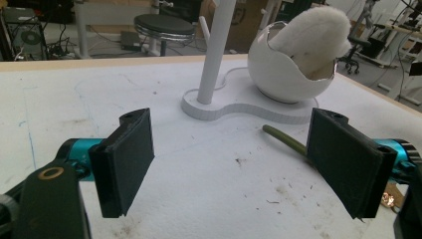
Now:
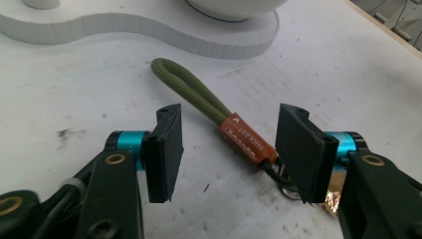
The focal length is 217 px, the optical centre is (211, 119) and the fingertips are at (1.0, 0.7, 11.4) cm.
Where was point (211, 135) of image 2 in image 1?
[304, 163]
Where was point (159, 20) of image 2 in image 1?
[257, 105]
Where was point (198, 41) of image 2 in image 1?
[279, 115]
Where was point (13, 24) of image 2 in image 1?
[200, 111]
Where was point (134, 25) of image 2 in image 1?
[244, 108]
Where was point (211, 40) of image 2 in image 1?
[285, 114]
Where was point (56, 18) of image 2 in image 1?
[215, 108]
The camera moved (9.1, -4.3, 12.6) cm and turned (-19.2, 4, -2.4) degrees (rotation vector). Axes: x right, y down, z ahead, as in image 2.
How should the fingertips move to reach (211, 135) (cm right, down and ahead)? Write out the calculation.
Match in image 1: (304, 163)
Lens distortion: small
Without the rotation = (304, 163) rotated by (19.2, -4, 2.4) degrees = (285, 93)
Shift in x = 285 − 211 = 74 px
Pixels from centre = 285 − 211 = 74 px
Depth = (focal length × move right − pixels from centre × move ahead) ÷ shift = (217 × 9.1 − 74 × 12.6) ÷ 74 = (1974.7 − 932.4) ÷ 74 = 1042.3 ÷ 74 = 14.1 cm
Right of the camera = (x − centre x) × depth ÷ focal length = (211 − 211) × 14.1 ÷ 217 = 0.0 cm
Down from the camera = (y − centre y) × depth ÷ focal length = (135 − 119) × 14.1 ÷ 217 = 1.0 cm
From the fingertips = (right, down, depth) − fingertips = (0.0, 1.0, 14.1) − (1.0, 0.7, 11.4) = (-1.0, 0.3, 2.7) cm
Between the fingers? no
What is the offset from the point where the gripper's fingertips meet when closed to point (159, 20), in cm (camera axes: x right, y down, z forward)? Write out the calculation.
Match in image 1: (257, 105)
Lens distortion: small
Without the rotation = (257, 105) rotated by (19.2, -4, 2.4) degrees = (246, 30)
Shift in x = 246 − 159 = 87 px
Pixels from centre = 246 − 211 = 35 px
Depth = (focal length × move right − pixels from centre × move ahead) ÷ shift = (217 × 9.1 − 35 × 12.6) ÷ 87 = (1974.7 − 441) ÷ 87 = 1533.7 ÷ 87 = 17.6 cm
Right of the camera = (x − centre x) × depth ÷ focal length = (159 − 211) × 17.6 ÷ 217 = -4.2 cm
Down from the camera = (y − centre y) × depth ÷ focal length = (20 − 119) × 17.6 ÷ 217 = -8.0 cm
From the fingertips = (right, down, depth) − fingertips = (-4.2, -8.0, 17.6) − (1.0, 0.7, 11.4) = (-5.2, -8.7, 6.2) cm
Between the fingers? no
